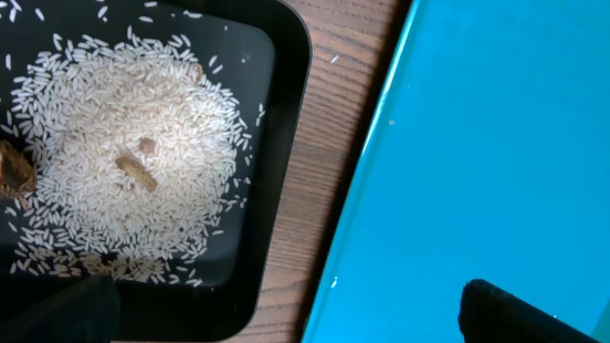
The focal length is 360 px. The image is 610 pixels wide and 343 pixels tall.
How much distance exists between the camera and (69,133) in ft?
0.611

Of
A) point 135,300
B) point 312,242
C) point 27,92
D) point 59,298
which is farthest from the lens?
point 312,242

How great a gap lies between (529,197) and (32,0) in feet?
1.138

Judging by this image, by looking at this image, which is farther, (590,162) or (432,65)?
(590,162)

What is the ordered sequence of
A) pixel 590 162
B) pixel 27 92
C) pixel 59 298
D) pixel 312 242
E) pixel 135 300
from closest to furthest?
pixel 59 298 → pixel 27 92 → pixel 135 300 → pixel 312 242 → pixel 590 162

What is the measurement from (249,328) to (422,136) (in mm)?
183

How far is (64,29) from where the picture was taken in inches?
6.88

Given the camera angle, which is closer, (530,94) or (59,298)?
(59,298)

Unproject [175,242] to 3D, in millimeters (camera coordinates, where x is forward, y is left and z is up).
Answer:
(221, 81, -44)

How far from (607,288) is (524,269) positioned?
0.101 m

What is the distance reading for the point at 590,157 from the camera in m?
0.290

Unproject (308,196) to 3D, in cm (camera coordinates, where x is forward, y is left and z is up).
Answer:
(24.1, -0.2, -1.7)

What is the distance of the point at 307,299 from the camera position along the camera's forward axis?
265mm

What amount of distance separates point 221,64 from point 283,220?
0.107 meters

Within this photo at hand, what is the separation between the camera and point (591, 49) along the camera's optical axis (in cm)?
26.3

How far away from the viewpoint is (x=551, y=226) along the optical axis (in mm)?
300

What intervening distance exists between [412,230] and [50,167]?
0.236 metres

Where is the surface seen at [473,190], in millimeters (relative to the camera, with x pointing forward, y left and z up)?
(271, -125, -14)

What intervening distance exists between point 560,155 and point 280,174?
22.9 cm

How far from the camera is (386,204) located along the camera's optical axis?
0.254 meters

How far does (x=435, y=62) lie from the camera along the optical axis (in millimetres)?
236

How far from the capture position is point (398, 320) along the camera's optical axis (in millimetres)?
286

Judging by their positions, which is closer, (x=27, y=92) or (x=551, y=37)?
(x=27, y=92)
